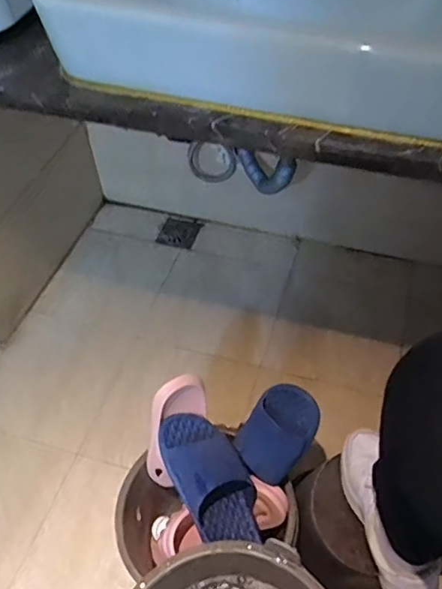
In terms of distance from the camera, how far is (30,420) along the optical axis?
1.121 meters

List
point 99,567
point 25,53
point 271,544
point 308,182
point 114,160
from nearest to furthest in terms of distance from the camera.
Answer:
point 271,544, point 25,53, point 99,567, point 308,182, point 114,160

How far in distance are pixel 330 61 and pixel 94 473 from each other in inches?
32.56

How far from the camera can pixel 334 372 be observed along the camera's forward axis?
1151 mm

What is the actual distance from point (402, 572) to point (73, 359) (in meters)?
0.785

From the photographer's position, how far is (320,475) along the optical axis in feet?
2.757

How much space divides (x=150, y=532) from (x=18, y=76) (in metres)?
0.706

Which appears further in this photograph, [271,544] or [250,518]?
[250,518]

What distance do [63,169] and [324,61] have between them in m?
0.796

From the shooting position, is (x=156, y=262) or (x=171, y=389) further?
(x=156, y=262)

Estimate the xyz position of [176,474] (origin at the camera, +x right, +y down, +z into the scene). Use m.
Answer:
(-0.062, 0.257, 0.763)

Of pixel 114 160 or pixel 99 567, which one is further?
pixel 114 160

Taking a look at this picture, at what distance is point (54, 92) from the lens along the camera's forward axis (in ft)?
2.232

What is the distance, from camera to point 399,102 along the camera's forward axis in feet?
2.163

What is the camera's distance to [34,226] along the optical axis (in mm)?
1286

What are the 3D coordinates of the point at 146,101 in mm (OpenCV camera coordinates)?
(-87, -229, 654)

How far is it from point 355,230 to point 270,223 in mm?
223

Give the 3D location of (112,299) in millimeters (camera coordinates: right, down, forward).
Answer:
(-254, 14, 1282)

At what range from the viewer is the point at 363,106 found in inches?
28.48

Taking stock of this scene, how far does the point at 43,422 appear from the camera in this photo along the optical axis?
1.115m

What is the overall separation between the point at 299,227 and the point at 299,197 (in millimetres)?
91

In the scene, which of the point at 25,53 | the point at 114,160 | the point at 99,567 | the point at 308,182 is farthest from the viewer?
the point at 114,160

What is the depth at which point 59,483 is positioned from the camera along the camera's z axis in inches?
40.90
